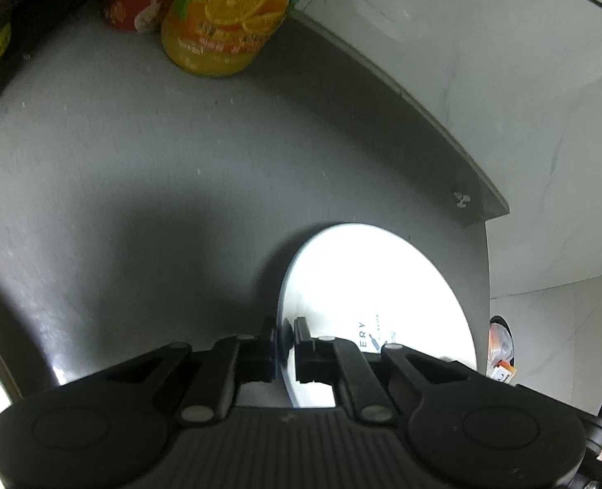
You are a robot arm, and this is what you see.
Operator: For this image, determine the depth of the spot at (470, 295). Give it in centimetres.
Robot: 35.5 cm
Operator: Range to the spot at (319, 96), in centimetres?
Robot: 27.1 cm
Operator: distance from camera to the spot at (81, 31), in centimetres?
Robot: 14.7 cm
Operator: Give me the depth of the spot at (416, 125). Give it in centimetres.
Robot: 30.3 cm
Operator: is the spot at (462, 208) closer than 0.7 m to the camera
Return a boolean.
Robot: True
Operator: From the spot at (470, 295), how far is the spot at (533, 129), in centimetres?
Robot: 22.7 cm
